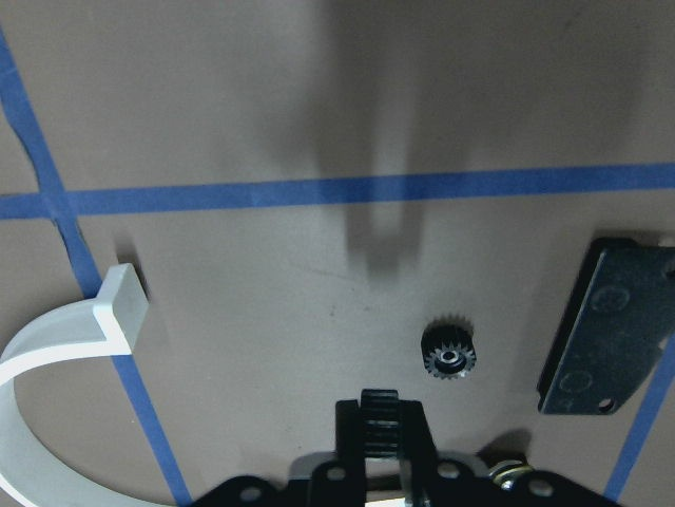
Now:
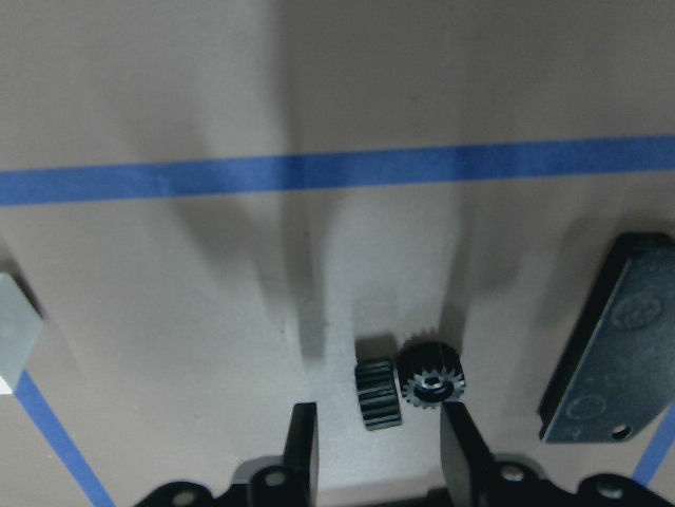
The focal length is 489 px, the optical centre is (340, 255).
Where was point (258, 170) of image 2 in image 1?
[324, 188]
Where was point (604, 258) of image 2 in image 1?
[584, 257]
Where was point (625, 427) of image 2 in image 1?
[610, 401]
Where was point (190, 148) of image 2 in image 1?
[276, 172]
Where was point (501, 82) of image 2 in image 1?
[501, 127]
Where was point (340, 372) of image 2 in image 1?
[376, 349]
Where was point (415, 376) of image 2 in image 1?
[436, 350]
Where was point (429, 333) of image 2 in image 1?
[447, 317]
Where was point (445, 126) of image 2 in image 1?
[461, 157]
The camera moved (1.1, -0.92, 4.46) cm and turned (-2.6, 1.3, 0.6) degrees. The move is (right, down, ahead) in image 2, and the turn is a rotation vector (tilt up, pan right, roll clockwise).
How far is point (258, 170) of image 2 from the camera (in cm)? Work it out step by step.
Match in image 1: (324, 188)
Lens distortion: small
Corrected for the turn = (324, 188) rotated by (2.6, -1.3, -0.6) degrees = (312, 165)
Disparity in x = 312 − 258 = 54 px
Pixels from centre = 312 − 340 = -28 px
Depth = (focal length × move right − pixels from centre × move ahead) ÷ disparity = (489 × 1.1 − (-28) × 4.46) ÷ 54 = (537.9 − (-124.88)) ÷ 54 = 662.78 ÷ 54 = 12.3 cm
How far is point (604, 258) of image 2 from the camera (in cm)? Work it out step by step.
Match in image 1: (584, 257)
Lens distortion: small
Corrected for the turn = (584, 257) rotated by (2.6, -1.3, -0.6) degrees = (570, 232)
Disparity in x = 570 − 604 = -34 px
Pixels from centre = 570 − 340 = 230 px
Depth = (focal length × move right − pixels from centre × move ahead) ÷ disparity = (489 × 1.1 − 230 × 4.46) ÷ (-34) = (537.9 − 1025.8) ÷ (-34) = -487.9 ÷ (-34) = 14.3 cm
